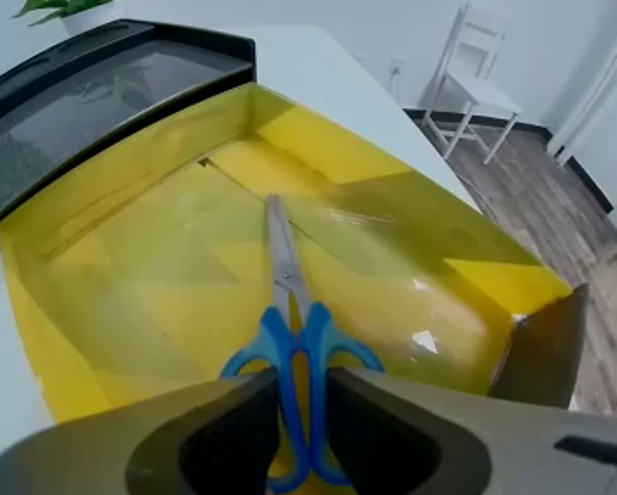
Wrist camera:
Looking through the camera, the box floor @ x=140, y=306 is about 12.6 cm away.
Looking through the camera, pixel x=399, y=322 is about 13.8 cm away.
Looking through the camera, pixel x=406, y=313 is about 14.1 cm away.
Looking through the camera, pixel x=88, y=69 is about 17.0 cm away.
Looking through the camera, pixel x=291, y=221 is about 16.7 cm away.
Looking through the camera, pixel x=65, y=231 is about 13.0 cm away.
